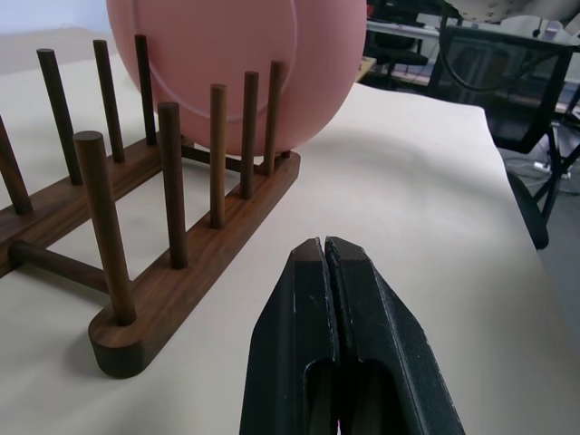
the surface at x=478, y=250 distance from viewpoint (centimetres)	25.5
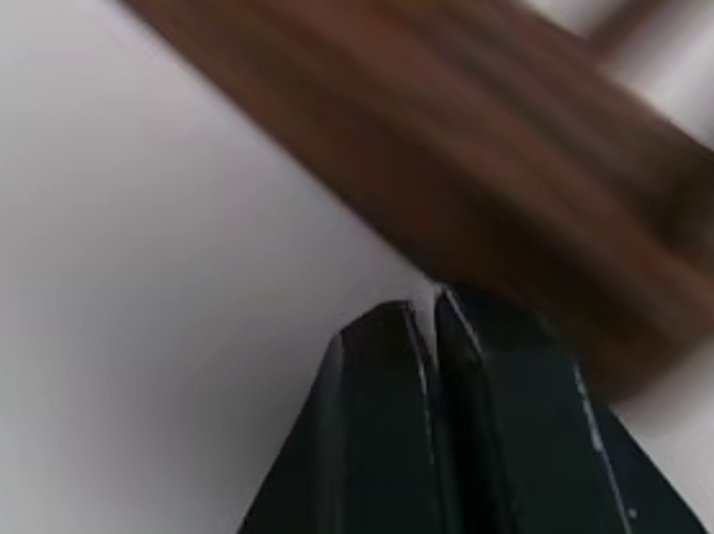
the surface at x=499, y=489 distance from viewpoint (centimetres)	6.6
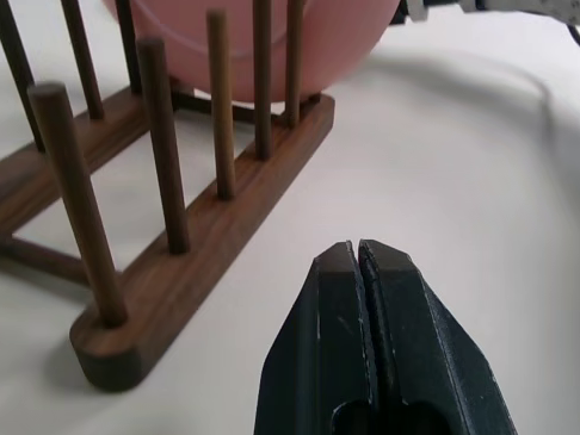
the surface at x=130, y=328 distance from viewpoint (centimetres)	15.7
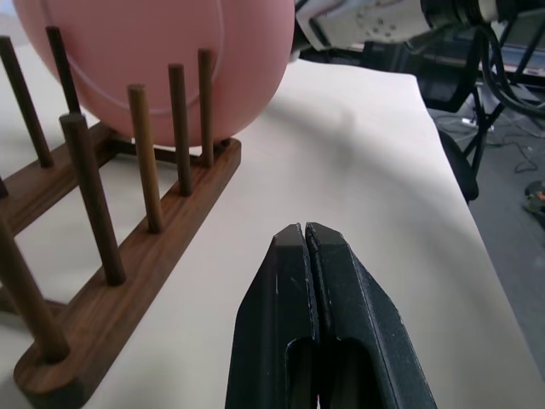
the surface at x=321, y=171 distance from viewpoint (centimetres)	29.5
